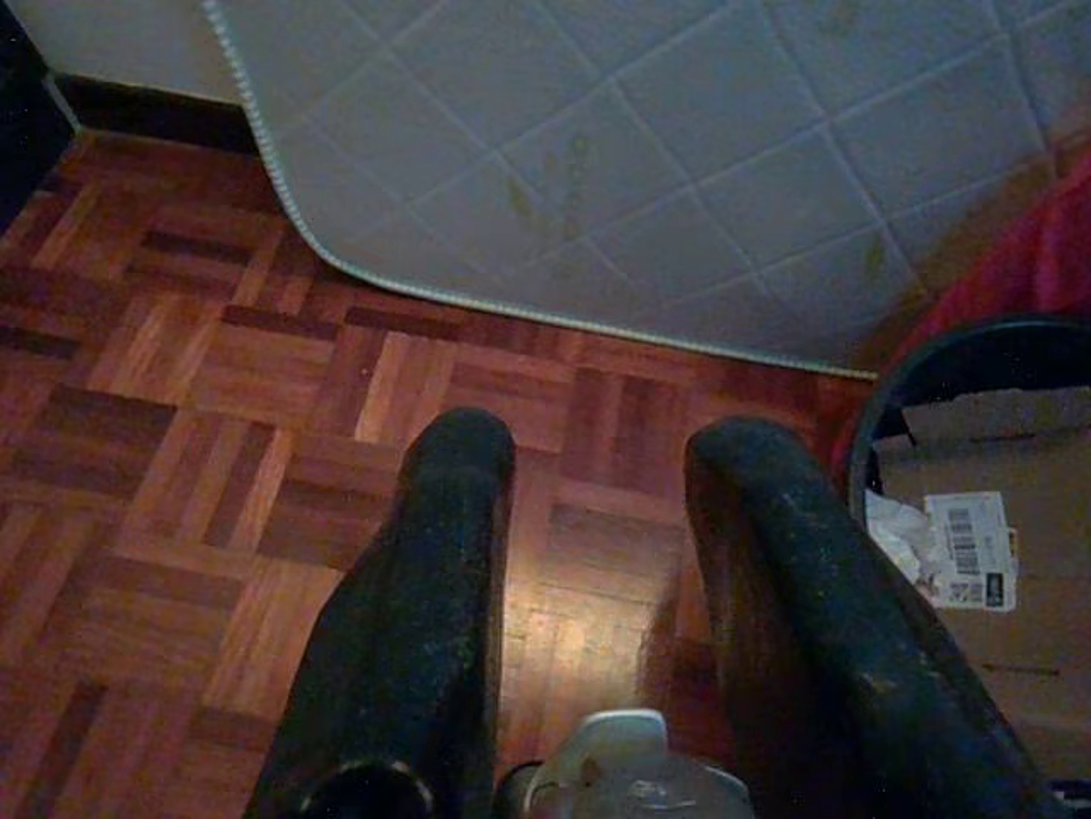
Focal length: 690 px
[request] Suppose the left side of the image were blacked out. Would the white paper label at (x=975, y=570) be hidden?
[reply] no
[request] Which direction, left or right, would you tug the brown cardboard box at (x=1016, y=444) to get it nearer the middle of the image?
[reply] left
